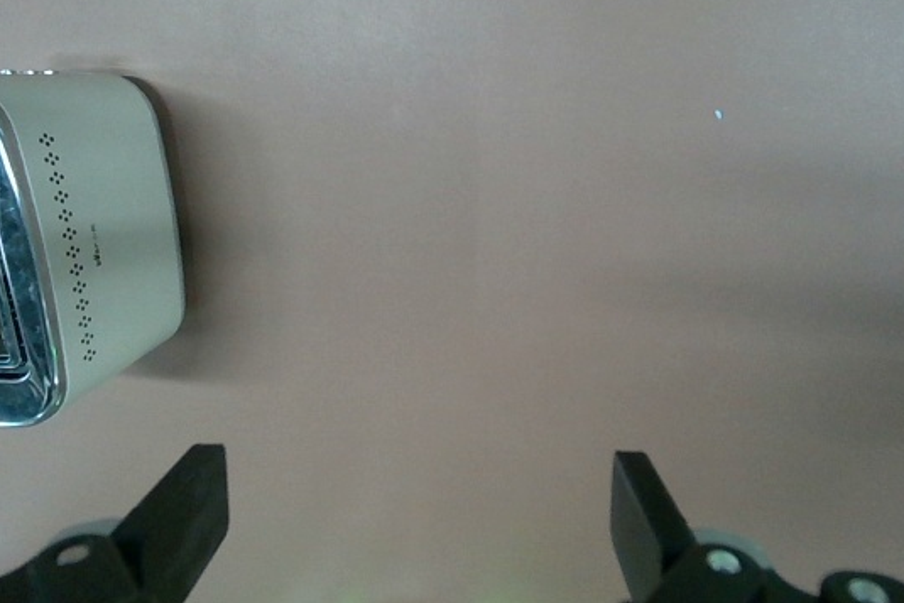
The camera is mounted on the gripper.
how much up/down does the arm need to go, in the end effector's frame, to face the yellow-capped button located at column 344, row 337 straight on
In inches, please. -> I don't see any yellow-capped button in this image.
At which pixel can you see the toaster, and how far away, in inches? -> column 36, row 264, 17.0 inches
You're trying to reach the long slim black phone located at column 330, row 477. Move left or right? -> There isn't a long slim black phone in this view.
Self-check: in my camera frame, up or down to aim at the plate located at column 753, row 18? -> I can't answer that: there isn't a plate in the photo.
